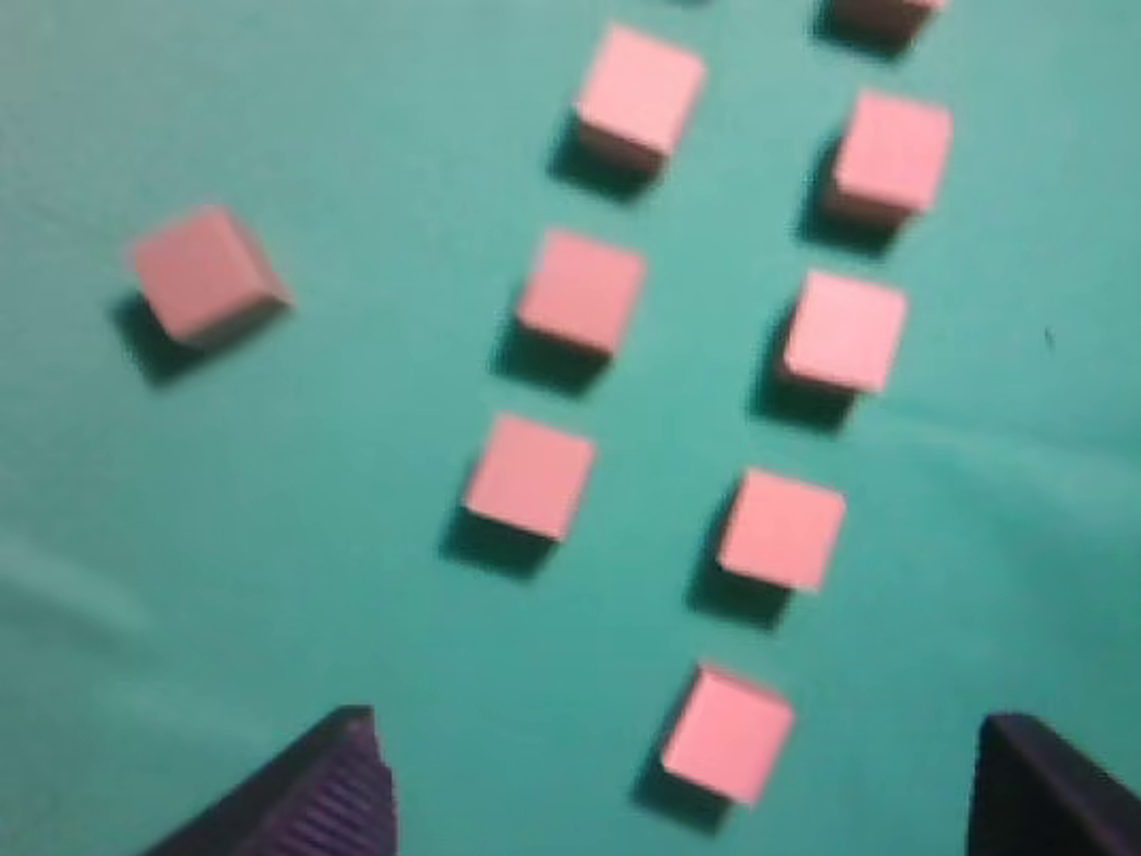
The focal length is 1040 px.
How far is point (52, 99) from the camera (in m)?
0.33
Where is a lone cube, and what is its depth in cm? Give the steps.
Location: (205, 275)
Edges: (152, 312), (258, 245)
Size in the image = sqrt((258 - 152)**2 + (312 - 245)**2) = 125 px
Actual size ~ 3.6 cm
Distance = focal length * actual size / size in the image = 1040 * 3.6 / 125 = 30.0 cm
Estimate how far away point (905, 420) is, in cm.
34.3
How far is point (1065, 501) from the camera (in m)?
0.35
